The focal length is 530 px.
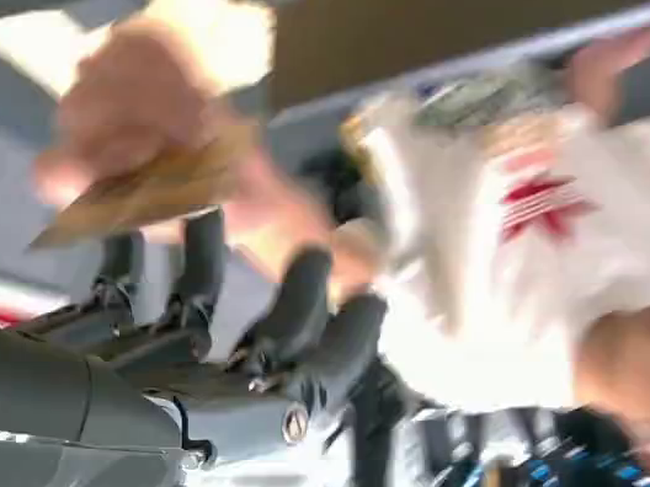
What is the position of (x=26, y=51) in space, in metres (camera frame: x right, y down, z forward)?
(-0.265, -0.172, 0.443)

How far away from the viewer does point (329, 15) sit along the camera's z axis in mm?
192

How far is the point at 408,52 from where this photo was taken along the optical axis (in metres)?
0.169

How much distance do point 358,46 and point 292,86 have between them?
0.083 feet

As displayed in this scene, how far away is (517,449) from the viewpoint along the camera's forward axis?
13.078 feet

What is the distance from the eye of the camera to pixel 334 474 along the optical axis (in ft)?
5.555

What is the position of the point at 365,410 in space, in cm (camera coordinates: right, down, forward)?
(13.2, 58.0, 187.7)

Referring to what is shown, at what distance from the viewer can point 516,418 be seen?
399.2cm

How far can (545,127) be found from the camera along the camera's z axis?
802mm

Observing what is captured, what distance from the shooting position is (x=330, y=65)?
177 mm

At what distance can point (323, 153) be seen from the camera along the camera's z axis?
217.7 centimetres

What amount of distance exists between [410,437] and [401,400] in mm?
128

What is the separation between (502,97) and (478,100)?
0.034 m

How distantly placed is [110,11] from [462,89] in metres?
0.547
